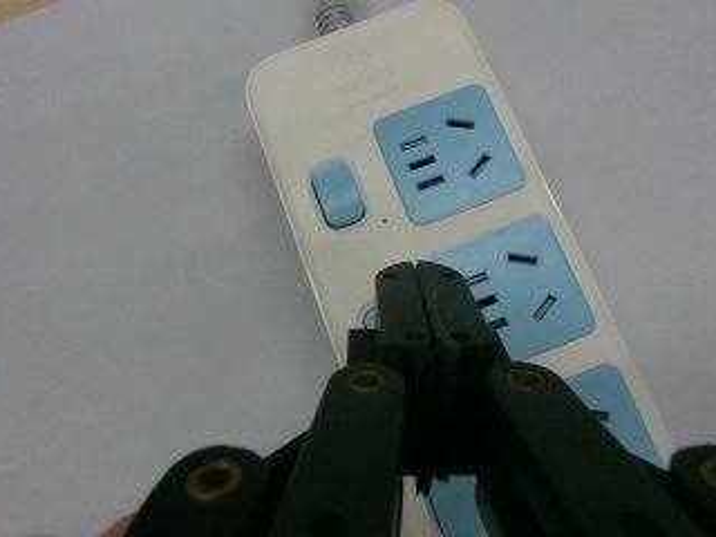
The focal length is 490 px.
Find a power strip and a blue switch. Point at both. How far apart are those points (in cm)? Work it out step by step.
Power strip: pixel (410, 180), depth ≈ 13.4 cm
Blue switch: pixel (334, 184), depth ≈ 13.4 cm
Difference in the image plane ≈ 2.1 cm
Depth difference = 13.4 − 13.4 = 0.0 cm
Straight-line distance = √(difference in the image plane² + depth difference²) = √(2.1² + 0.0²) = 2.1 cm
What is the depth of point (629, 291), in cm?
15.5
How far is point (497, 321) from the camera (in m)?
0.12
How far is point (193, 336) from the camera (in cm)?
16.0
